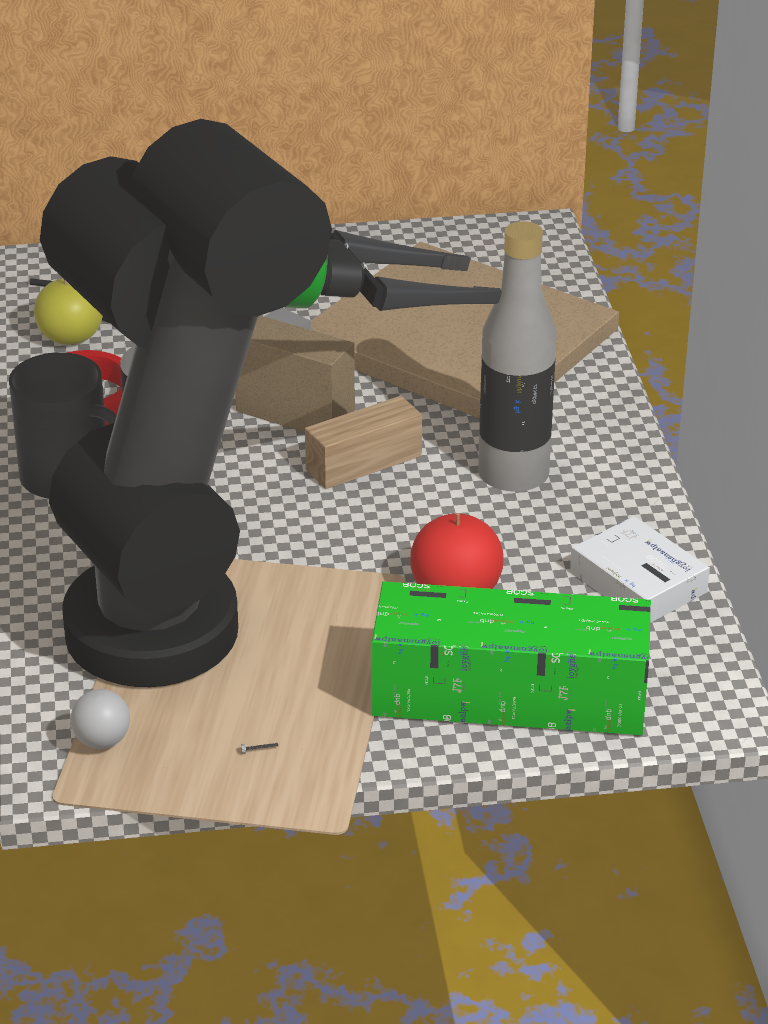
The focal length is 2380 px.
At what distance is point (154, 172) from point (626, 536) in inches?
19.50

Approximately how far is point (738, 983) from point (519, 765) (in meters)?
0.809

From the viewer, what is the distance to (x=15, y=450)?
2.027 meters

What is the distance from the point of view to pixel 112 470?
5.640 ft

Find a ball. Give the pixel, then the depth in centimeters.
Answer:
(100,719), 169.4 centimeters

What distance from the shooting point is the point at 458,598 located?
174.7 centimetres

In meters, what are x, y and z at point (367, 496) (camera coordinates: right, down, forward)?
(-0.014, -0.013, 1.974)

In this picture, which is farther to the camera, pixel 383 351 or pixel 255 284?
pixel 383 351

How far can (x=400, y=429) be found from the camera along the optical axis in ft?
6.531

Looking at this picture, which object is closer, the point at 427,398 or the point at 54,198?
the point at 54,198

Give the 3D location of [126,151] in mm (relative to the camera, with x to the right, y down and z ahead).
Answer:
(-245, -343, 2264)

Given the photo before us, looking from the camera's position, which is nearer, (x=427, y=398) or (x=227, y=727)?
(x=227, y=727)

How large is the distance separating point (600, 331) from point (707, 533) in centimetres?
40.5

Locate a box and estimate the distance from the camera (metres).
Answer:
(296, 375), 2.018 metres

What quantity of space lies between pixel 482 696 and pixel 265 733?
16.0cm

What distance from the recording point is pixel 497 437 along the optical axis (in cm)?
195.4

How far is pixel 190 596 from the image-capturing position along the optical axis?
1750 mm

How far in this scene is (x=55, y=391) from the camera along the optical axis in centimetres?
199.3

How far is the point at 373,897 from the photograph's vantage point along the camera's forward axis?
2.512 m
